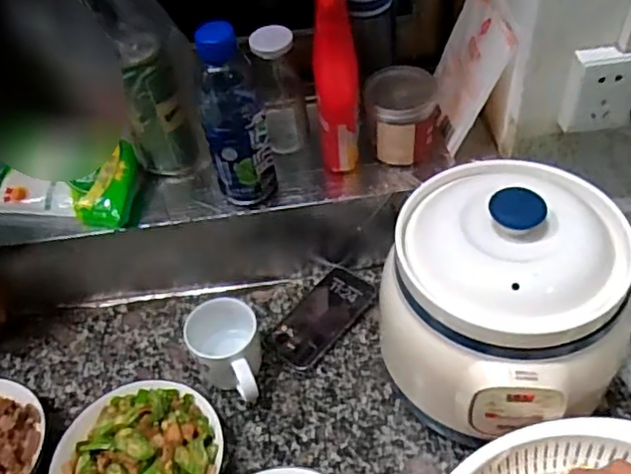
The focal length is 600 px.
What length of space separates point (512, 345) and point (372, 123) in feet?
1.03

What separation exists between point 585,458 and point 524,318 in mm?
150

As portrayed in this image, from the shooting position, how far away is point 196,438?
0.62m

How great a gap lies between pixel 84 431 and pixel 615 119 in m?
0.64

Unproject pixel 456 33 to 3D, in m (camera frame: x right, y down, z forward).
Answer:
(0.167, -0.241, 0.715)

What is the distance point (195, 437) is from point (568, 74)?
1.730 ft

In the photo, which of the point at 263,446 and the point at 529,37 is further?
the point at 263,446

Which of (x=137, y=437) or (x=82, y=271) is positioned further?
(x=82, y=271)

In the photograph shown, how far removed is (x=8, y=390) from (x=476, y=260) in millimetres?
533

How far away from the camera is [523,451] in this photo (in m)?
0.55

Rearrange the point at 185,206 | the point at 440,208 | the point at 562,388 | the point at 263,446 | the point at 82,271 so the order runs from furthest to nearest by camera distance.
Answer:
the point at 82,271, the point at 185,206, the point at 263,446, the point at 440,208, the point at 562,388

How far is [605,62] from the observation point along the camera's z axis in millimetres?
585

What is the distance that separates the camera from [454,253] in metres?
0.53

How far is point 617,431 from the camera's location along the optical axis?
0.53 metres

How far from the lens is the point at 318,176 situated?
2.427ft

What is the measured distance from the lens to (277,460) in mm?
632

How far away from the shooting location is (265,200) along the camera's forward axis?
0.72m

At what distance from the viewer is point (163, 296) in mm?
797

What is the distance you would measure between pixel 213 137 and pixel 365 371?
12.39 inches

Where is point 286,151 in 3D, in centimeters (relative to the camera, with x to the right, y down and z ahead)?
(-3.8, -11.0, 78.0)

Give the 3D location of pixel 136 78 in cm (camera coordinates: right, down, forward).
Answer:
(-18.9, -16.8, 63.8)

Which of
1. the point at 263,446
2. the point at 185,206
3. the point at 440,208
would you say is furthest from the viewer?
the point at 185,206

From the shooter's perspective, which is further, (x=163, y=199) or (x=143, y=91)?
(x=163, y=199)
